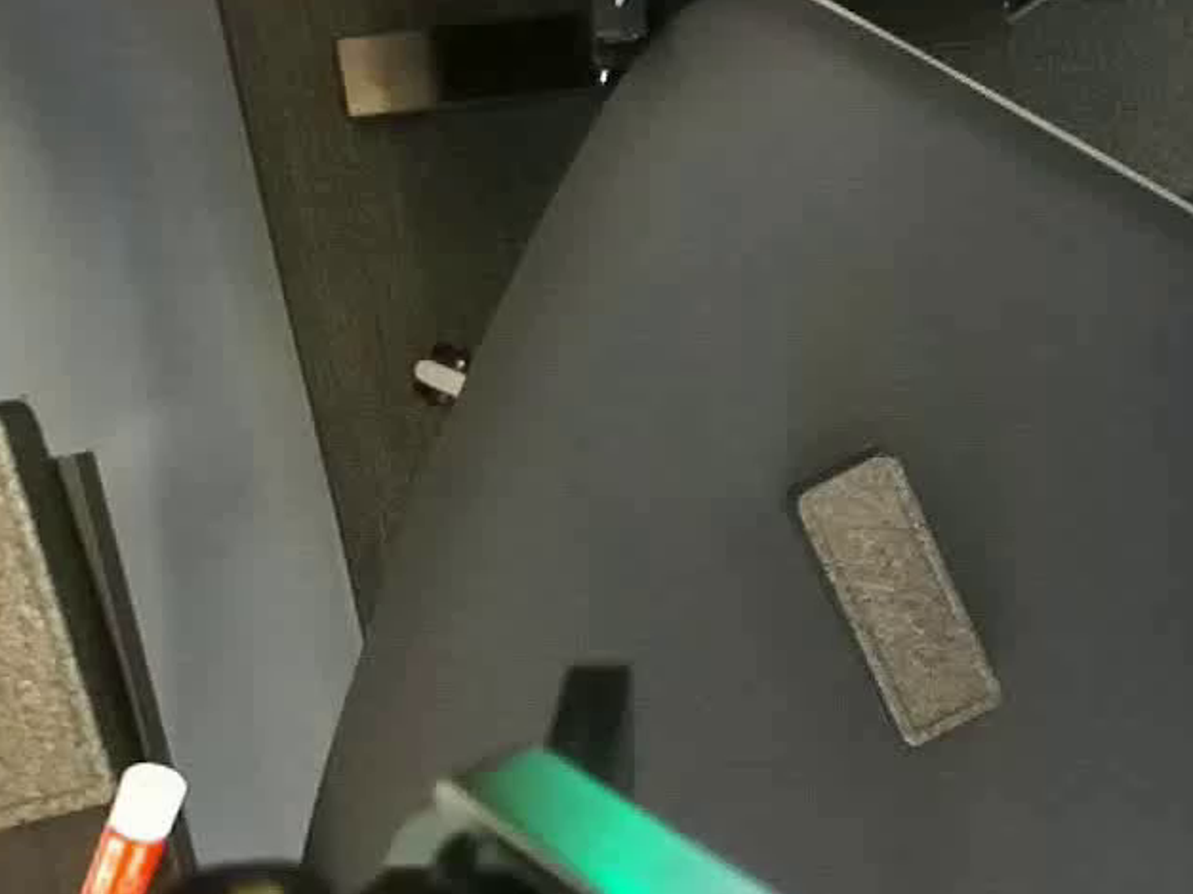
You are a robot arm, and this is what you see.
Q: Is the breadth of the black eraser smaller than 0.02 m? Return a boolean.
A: False
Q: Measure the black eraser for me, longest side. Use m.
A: Approx. 0.134 m
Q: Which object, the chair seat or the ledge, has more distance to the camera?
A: The chair seat
